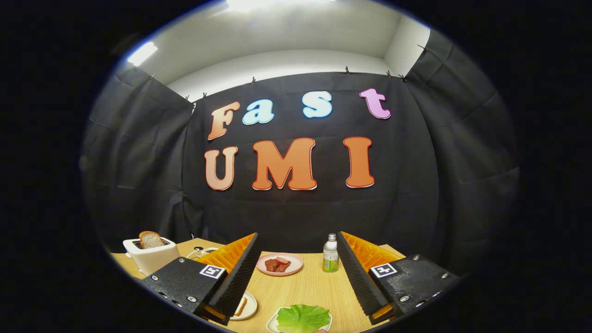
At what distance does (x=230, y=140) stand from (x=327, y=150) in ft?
2.196

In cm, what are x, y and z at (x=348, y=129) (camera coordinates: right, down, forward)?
(28.4, -29.4, 84.7)

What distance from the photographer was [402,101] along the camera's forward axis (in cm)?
83.9

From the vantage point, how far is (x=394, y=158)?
773 mm

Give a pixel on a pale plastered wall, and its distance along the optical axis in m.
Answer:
(286, 62), 1.208 m

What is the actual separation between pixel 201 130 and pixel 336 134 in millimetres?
1080

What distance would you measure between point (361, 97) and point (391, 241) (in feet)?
3.587

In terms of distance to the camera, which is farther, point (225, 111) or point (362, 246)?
point (225, 111)

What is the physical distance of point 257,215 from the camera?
2.693 ft

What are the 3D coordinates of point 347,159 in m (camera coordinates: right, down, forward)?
(0.256, -0.084, 0.808)

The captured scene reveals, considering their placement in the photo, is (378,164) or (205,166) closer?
(378,164)

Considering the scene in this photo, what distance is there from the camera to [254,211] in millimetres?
828

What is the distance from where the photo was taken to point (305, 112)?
3.010ft

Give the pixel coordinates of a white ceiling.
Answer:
(296, 32)

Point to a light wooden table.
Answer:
[300,289]

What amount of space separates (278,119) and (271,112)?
9.6 centimetres

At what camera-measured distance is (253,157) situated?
89.6cm

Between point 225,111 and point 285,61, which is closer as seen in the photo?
point 225,111

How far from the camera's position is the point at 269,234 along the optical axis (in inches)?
30.92

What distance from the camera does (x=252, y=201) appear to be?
84.3 centimetres
